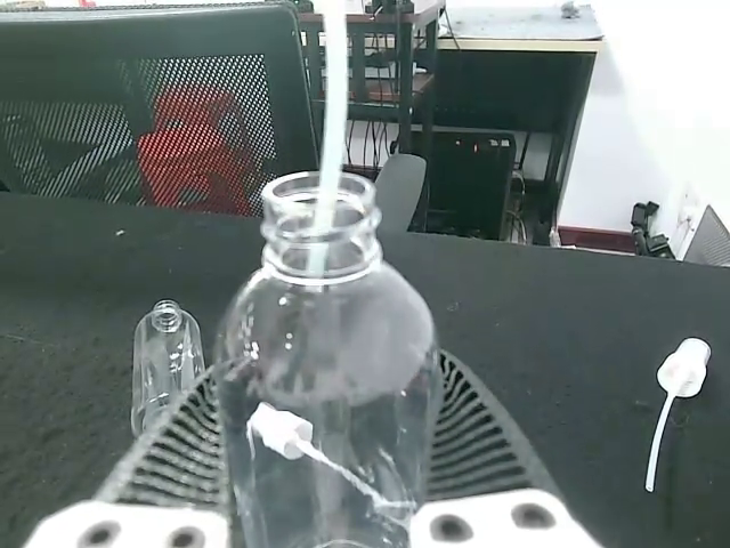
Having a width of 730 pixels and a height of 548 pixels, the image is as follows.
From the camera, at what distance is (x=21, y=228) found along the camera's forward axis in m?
0.477

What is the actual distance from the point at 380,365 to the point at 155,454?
0.051 m

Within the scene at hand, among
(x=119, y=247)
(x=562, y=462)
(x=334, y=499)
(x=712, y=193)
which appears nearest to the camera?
(x=334, y=499)

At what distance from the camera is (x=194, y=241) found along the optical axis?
440 mm

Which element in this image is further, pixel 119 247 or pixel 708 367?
pixel 119 247

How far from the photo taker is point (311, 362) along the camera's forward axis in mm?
117

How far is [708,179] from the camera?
3.800 feet

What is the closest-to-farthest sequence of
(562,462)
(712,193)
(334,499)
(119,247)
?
(334,499)
(562,462)
(119,247)
(712,193)

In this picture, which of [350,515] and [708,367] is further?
[708,367]

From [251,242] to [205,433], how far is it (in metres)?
0.328

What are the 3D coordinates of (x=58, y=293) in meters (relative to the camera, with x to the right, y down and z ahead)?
(-0.227, 0.018, 0.395)

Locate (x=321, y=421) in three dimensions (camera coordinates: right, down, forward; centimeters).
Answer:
(-0.8, 3.4, 11.7)

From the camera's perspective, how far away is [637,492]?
0.811 ft

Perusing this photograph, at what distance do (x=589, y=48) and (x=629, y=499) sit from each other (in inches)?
58.06

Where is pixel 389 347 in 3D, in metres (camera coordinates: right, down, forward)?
(0.007, 0.018, 0.121)

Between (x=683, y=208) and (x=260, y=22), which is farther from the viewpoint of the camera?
(x=683, y=208)

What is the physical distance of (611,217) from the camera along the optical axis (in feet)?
5.526

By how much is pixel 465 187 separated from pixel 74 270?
143.5cm

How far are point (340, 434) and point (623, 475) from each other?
0.201 m

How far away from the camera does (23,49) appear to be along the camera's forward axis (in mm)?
530

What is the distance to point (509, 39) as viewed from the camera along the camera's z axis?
4.708 ft

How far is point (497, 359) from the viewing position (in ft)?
1.039

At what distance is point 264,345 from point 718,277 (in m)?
0.366
